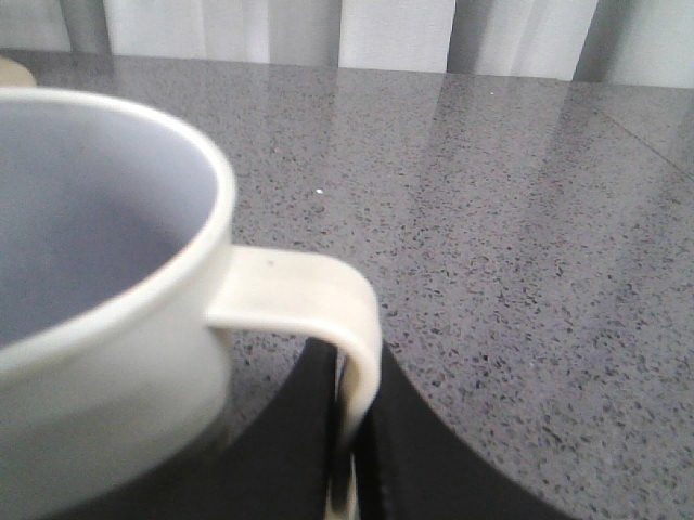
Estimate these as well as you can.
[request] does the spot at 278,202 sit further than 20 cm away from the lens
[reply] Yes.
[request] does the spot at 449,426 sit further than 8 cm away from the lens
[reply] Yes.
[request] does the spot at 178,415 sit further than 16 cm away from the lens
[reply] No.
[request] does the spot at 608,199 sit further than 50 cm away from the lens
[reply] No.
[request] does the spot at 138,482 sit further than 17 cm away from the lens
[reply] No.
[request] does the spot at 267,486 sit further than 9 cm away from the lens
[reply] No.
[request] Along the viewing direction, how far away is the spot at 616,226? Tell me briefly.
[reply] The depth is 28.0 cm.
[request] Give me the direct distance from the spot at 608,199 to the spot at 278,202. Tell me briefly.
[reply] Close to 18.6 cm.
